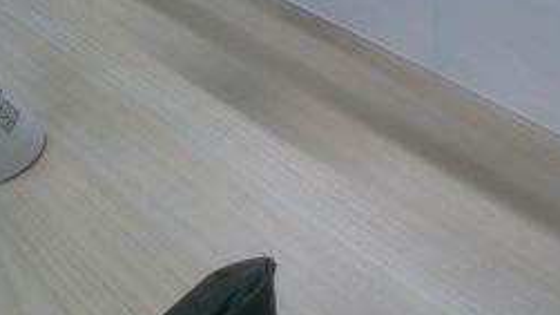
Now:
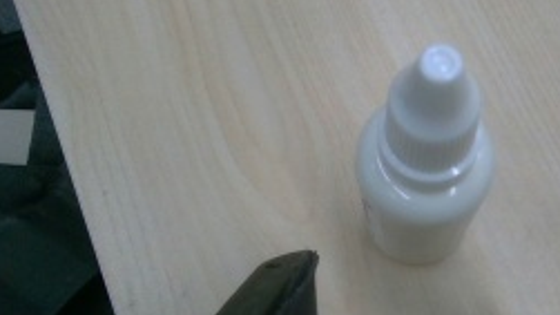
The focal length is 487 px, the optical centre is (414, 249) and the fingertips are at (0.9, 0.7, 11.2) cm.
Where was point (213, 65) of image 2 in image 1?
out of view
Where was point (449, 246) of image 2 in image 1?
[34, 154]
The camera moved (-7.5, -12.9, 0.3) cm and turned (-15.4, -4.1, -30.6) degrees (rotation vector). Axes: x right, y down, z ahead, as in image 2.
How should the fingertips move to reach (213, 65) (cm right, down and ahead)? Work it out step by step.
Match in image 1: out of view, so can't triangulate
Depth by eye ≈ 15.9 cm
Right of the camera = (x - centre x) × depth / focal length = (213 - 414) × 15.9 / 487 = -6.6 cm
Down from the camera = (y - centre y) × depth / focal length = (65 - 249) × 15.9 / 487 = -6.0 cm
From the fingertips = (right, down, depth) - fingertips = (-6.6, -6.0, 15.9) - (0.9, 0.7, 11.2) = (-7.5, -6.7, 4.7) cm
Between the fingers? no
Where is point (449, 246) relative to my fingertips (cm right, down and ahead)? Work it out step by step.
Match in image 1: (34, 154)
Lens distortion: small
Without the rotation = (34, 154) rotated by (15.4, 4.1, 30.6) degrees = (179, -177)
Shift in y = -177 - 246 = -423 px
Pixels from centre = -177 - 249 = -426 px
Depth = (focal length × move down - pixels from centre × move ahead) / shift = (487 × (-12.9) - (-426) × 0.3) / (-423) = (-6282.3 - (-127.8)) / (-423) = -6154.5 / (-423) = 14.5 cm
Right of the camera = (x - centre x) × depth / focal length = (449 - 414) × 14.5 / 487 = 1.0 cm
Down from the camera = (y - centre y) × depth / focal length = (246 - 249) × 14.5 / 487 = -0.1 cm
From the fingertips = (right, down, depth) - fingertips = (1.0, -0.1, 14.5) - (0.9, 0.7, 11.2) = (0.1, -0.8, 3.3) cm
Between the fingers? no
